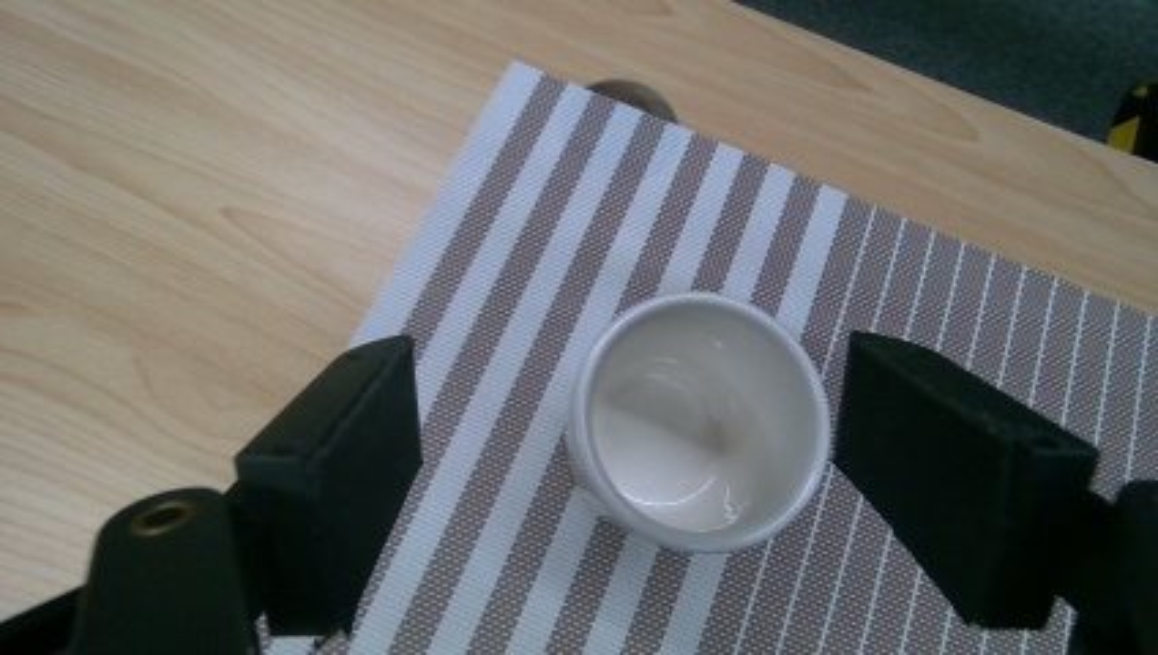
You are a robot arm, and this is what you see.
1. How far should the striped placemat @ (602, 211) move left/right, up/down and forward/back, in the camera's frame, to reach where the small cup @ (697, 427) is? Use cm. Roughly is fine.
right: 3 / down: 8 / back: 3
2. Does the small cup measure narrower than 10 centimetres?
yes
